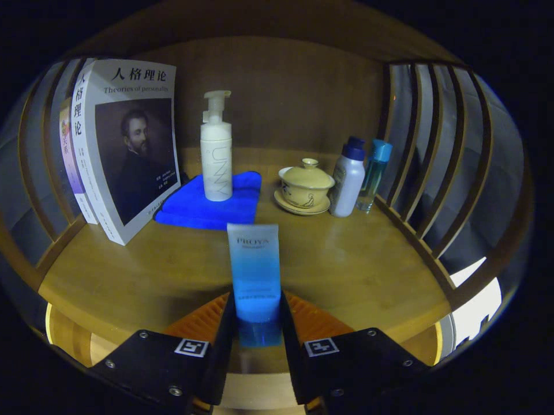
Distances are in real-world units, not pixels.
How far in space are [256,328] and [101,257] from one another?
7.95 inches

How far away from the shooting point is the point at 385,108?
27.7cm

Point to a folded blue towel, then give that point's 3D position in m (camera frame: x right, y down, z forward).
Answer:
[188,207], at (-0.114, 0.000, 0.225)

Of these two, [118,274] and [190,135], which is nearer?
[118,274]

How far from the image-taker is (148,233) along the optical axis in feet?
0.652

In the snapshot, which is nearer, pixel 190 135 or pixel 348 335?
pixel 348 335

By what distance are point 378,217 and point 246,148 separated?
272 mm

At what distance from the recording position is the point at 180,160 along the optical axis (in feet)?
1.018

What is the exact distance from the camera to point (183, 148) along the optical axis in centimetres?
29.9

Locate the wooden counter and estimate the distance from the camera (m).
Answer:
[355, 271], 0.190 m

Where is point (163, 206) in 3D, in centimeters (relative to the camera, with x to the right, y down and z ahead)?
(-15.2, -0.3, 22.1)

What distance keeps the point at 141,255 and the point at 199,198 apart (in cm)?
11.9

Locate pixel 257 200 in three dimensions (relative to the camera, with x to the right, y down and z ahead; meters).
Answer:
(-0.029, -0.011, 0.276)

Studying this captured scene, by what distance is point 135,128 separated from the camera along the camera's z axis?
156 millimetres

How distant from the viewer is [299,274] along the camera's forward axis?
18.1 centimetres

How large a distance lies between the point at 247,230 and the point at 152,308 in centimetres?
12.3

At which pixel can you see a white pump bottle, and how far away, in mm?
(216,155), 224 mm

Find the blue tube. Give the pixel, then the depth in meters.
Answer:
(254, 271), 0.123 meters

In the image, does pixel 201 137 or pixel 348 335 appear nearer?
pixel 348 335

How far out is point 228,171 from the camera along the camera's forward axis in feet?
0.819

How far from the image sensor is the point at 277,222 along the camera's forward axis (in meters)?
0.256

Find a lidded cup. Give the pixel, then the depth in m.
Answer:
(305, 184), 0.238 m
